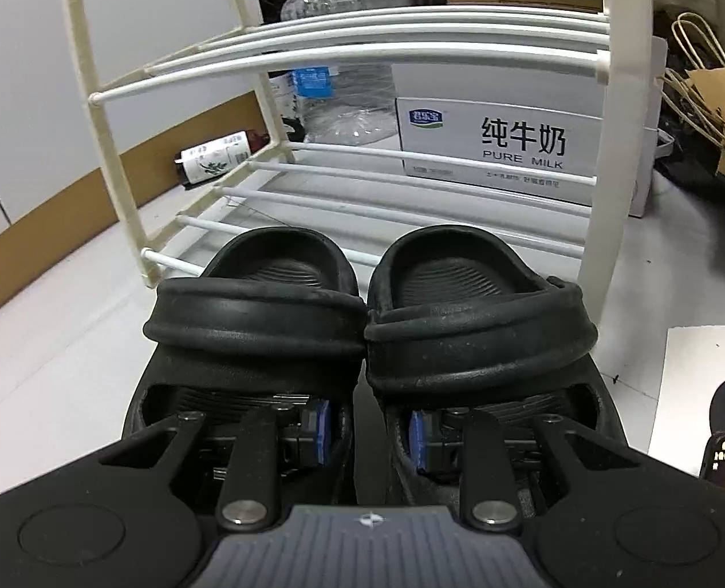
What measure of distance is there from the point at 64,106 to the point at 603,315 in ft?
2.152

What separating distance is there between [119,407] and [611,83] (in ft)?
1.268

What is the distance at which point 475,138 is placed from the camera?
0.429 metres

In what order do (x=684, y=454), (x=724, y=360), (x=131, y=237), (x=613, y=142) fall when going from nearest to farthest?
(x=613, y=142), (x=684, y=454), (x=724, y=360), (x=131, y=237)

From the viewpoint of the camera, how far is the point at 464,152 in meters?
0.444

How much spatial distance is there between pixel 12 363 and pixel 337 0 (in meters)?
0.619

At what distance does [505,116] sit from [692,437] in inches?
13.60

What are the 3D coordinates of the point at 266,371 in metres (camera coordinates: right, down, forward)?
(-0.027, 0.021, 0.114)

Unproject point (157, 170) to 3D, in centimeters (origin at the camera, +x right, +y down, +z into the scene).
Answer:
(-31.4, -18.7, 57.7)

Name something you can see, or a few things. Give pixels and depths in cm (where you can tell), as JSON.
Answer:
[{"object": "small bottle", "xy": [216, 158], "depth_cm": 57.9}, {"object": "milk carton box", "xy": [491, 140], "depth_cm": 42.2}, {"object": "white wire shoe rack", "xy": [377, 49]}]

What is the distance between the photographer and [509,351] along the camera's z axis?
0.101 meters

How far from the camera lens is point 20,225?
43.8 centimetres

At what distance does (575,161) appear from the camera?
39.0cm

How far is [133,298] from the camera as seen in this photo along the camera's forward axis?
1.351 ft

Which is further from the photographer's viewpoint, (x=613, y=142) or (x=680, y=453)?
(x=680, y=453)

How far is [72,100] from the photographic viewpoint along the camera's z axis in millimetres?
424

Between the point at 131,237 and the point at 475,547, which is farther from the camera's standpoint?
the point at 131,237

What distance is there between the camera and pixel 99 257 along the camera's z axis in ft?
1.623
